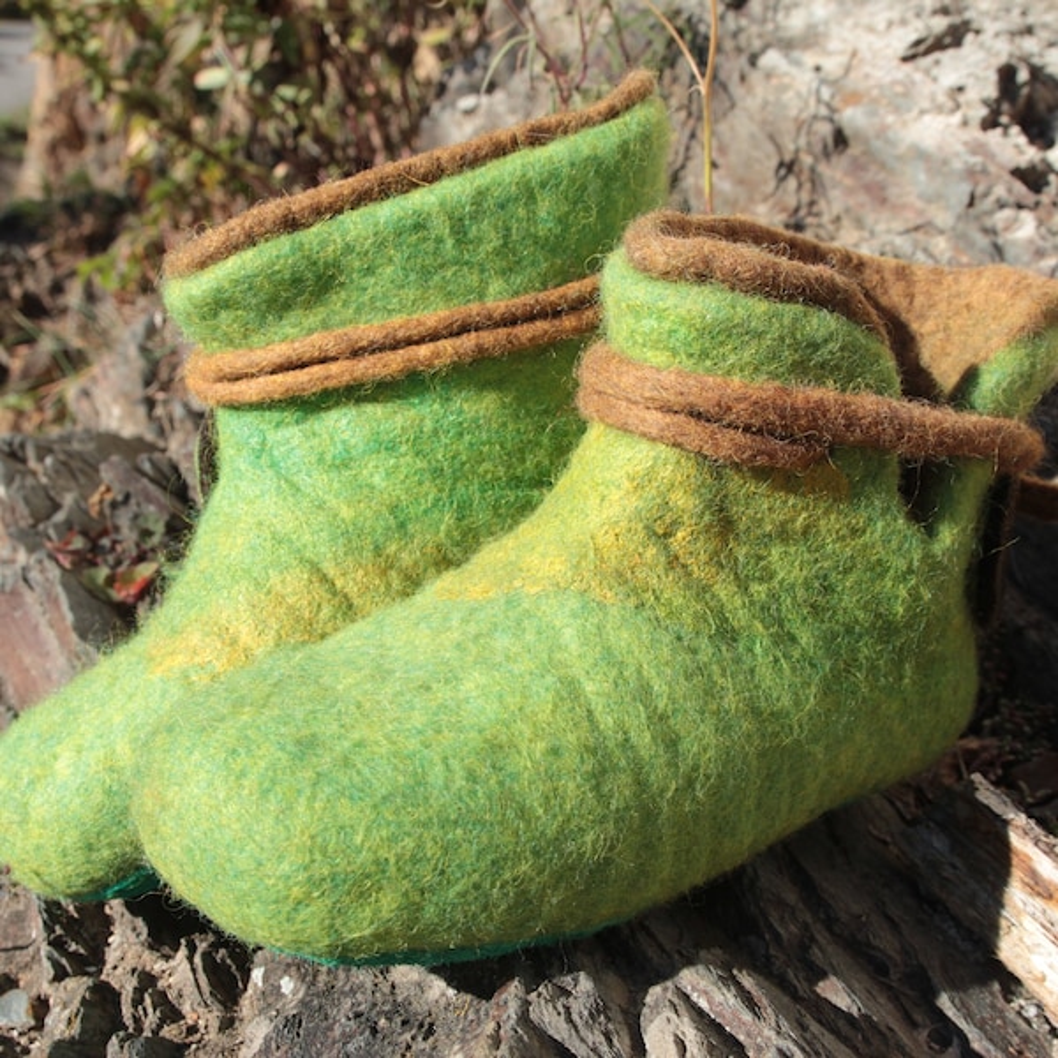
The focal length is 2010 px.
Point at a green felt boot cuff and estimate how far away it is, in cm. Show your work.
Location: (429, 228)
Edge pixels: (171, 312), (665, 154)
Size in the image = √((665 − 171)² + (312 − 154)²) = 519 px
True size ≈ 14.5 cm
Depth = focal length × true size / size in the image = 2010 × 14.5 / 519 = 56.2 cm
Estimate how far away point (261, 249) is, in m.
0.550
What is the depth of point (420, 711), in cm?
48.8
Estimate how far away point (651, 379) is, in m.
0.508
